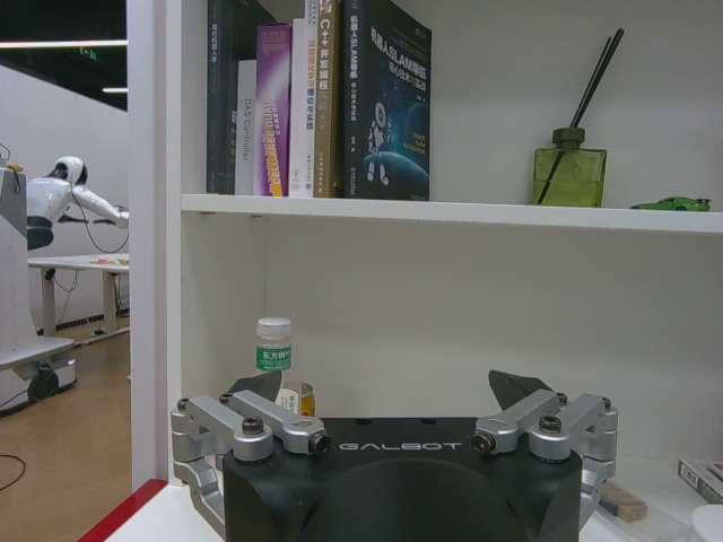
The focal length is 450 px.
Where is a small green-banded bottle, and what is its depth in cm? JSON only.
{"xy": [578, 180], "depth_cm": 59.0}
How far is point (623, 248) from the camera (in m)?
0.623
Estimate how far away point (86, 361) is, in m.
3.246
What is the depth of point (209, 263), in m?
0.551
